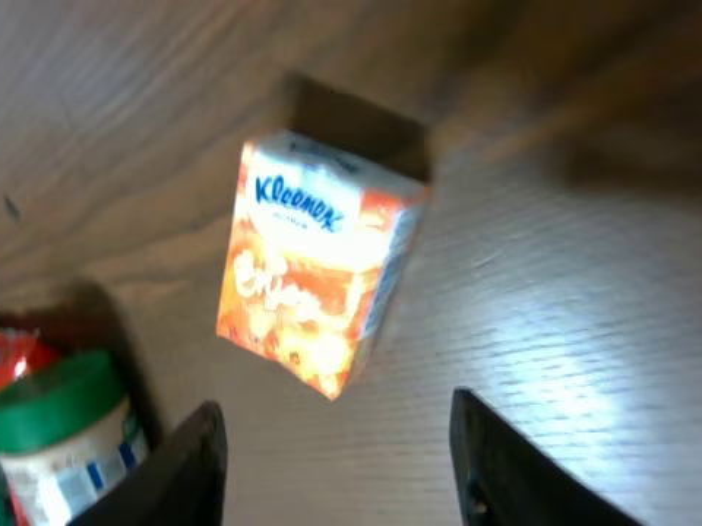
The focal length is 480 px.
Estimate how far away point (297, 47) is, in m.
0.15
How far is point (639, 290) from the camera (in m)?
0.12
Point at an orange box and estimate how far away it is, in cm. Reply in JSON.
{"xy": [328, 209], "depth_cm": 12.7}
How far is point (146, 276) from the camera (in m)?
0.23
